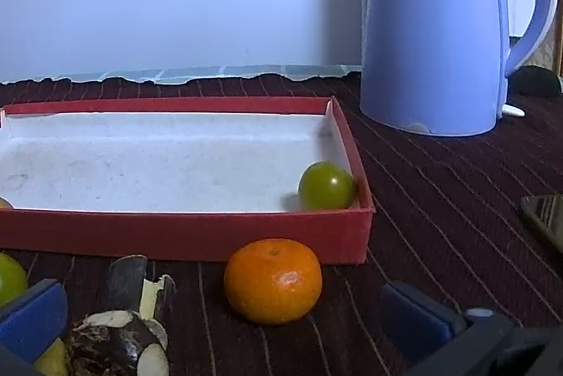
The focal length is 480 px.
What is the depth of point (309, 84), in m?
0.564
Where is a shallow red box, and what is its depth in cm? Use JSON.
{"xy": [169, 179], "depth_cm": 34.2}
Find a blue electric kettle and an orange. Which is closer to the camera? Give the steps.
Blue electric kettle: at (438, 60), depth ≈ 39.3 cm
Orange: at (272, 279), depth ≈ 19.7 cm
Comparison: 19.7 < 39.3
Answer: orange
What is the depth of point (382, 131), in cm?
42.2
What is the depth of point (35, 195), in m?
0.330
